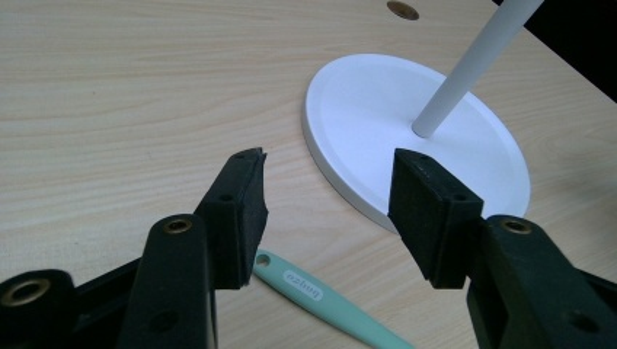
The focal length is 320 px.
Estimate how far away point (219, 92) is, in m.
0.254
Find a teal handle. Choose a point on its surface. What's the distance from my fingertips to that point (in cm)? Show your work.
Where the fingertips would meet: at (336, 180), depth ≈ 11.2 cm
Teal handle: at (288, 279), depth ≈ 17.4 cm
Ahead = object depth − fingertip depth = 17.4 − 11.2 = 6.2 cm
Right of the fingertips ≈ -2.1 cm
Down from the fingertips ≈ 5.6 cm
Straight-line distance = √(ahead² + right² + down²) = √(6.2² + (-2.1)² + 5.6²) = 8.6 cm
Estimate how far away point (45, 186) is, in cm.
17.6
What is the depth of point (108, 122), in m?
0.211
